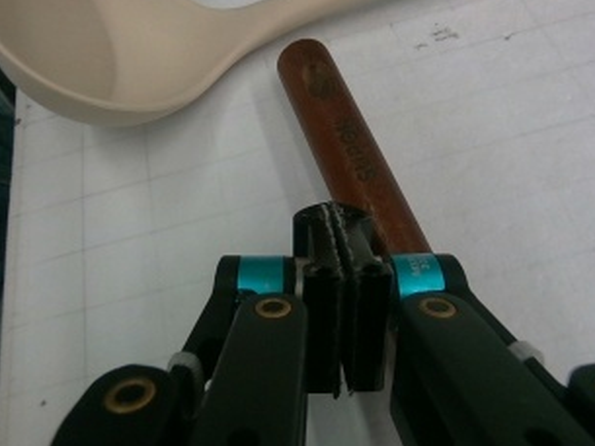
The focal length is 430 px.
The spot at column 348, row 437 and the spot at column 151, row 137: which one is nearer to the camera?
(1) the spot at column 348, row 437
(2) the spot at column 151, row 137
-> (1)
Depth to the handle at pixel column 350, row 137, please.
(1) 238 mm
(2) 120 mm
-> (2)
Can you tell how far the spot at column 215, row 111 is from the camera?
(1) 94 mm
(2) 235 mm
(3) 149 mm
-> (3)
